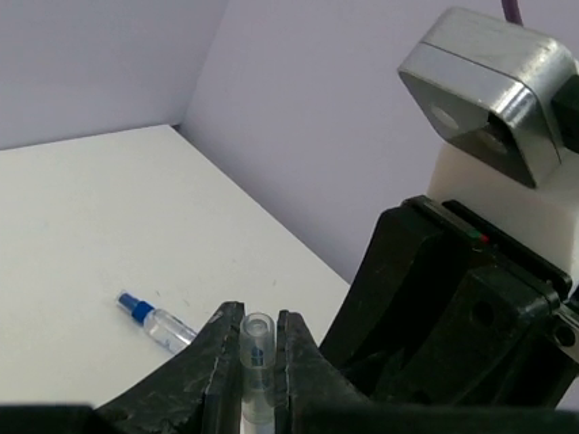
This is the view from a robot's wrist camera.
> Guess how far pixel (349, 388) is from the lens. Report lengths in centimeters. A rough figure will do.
9
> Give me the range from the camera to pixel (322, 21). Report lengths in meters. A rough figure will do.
0.80
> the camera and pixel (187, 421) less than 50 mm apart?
no
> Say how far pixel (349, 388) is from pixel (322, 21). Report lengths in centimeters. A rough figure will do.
77
